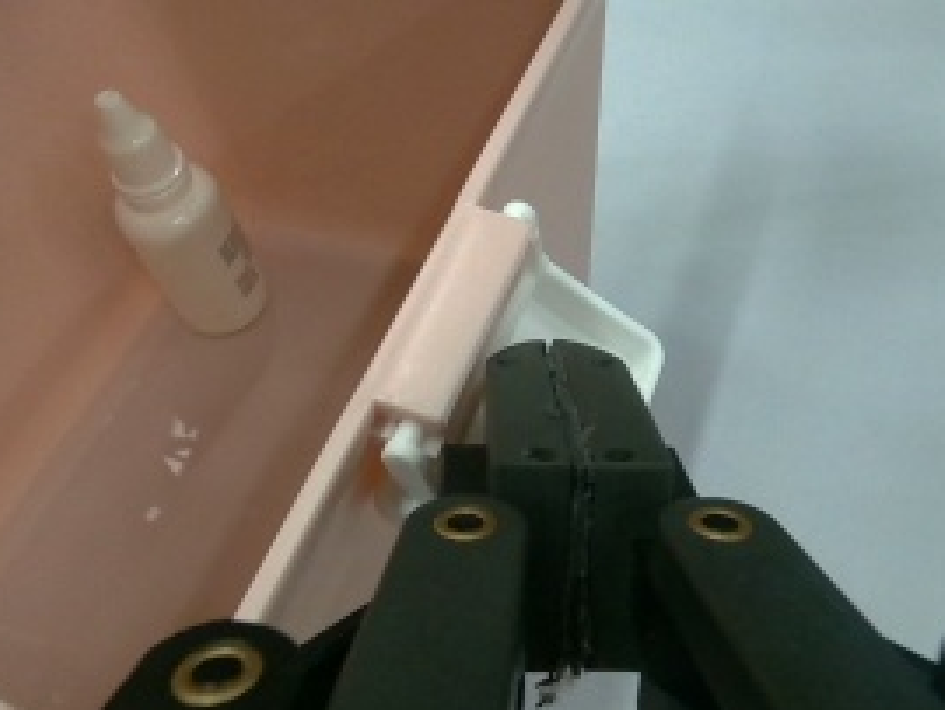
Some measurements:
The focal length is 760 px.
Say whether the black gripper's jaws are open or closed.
The gripper's jaws are closed together.
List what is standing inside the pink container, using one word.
Bottle
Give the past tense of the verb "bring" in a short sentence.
The past tense of "bring" is "brought".
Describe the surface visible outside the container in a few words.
A plain, pale blue-grey surface
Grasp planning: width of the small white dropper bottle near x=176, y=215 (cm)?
About 3.1 cm
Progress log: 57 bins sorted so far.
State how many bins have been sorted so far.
57 bins
